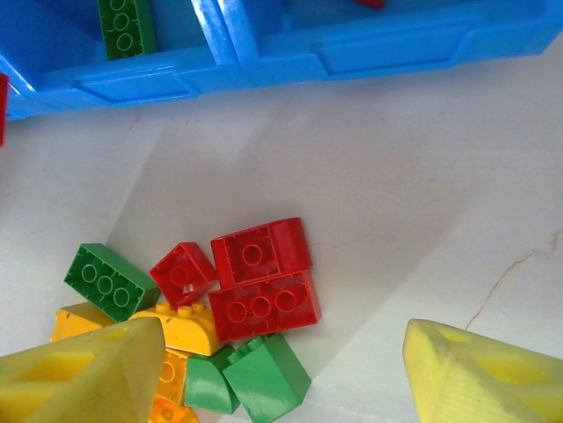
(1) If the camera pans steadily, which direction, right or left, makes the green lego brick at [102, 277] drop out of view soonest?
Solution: right
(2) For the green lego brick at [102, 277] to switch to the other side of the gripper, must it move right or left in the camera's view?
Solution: right
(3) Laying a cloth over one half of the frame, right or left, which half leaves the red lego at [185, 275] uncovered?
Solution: right
